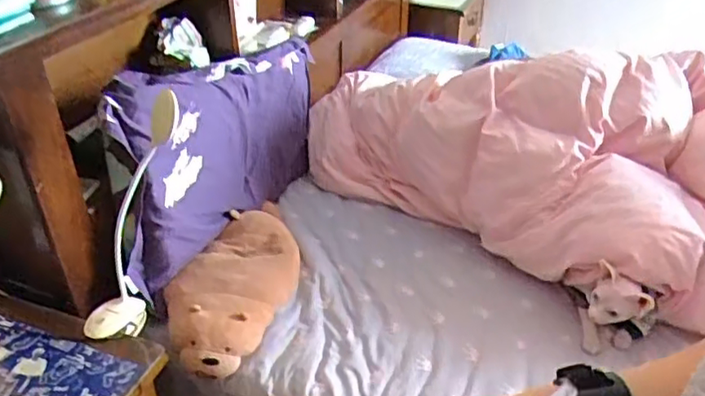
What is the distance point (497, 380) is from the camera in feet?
3.615

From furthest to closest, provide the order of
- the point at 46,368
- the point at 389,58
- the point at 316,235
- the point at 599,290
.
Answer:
the point at 389,58
the point at 316,235
the point at 599,290
the point at 46,368

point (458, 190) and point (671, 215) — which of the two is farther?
point (458, 190)

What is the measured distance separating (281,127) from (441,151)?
1.224 ft

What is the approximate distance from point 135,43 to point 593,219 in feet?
3.237

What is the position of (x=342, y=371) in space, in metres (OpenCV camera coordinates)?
(-0.018, 0.312, 1.105)

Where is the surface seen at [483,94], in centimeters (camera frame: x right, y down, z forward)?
(29.4, -23.3, 138.6)

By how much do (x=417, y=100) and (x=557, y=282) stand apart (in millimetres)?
500

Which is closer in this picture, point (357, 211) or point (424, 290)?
point (424, 290)

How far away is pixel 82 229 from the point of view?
3.359ft

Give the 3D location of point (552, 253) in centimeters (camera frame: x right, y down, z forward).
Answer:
(40.5, 11.3, 125.0)

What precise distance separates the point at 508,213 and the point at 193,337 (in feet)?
2.210

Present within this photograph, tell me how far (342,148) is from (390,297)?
409 millimetres

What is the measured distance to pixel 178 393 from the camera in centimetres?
110.8

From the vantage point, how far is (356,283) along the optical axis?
4.242 ft

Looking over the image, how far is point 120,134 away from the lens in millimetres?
1028

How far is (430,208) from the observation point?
1.427m

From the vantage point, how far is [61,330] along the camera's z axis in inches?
40.35

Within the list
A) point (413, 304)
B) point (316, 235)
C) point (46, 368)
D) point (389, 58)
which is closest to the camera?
point (46, 368)

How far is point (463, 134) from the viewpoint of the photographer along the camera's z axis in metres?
1.413

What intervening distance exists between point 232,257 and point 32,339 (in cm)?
37.0

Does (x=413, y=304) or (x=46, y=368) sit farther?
(x=413, y=304)

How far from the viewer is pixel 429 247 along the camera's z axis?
1.361 metres
